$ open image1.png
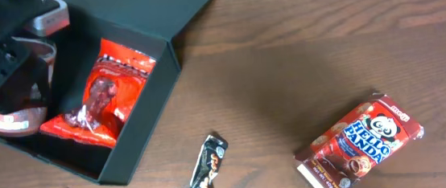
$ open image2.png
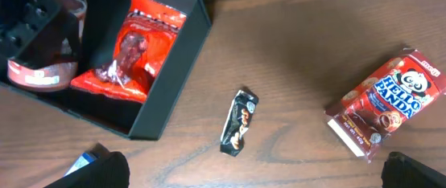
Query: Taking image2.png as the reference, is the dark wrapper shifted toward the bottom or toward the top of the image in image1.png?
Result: toward the bottom
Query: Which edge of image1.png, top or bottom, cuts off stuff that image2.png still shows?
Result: bottom
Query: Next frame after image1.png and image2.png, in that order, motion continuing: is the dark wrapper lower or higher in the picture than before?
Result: higher
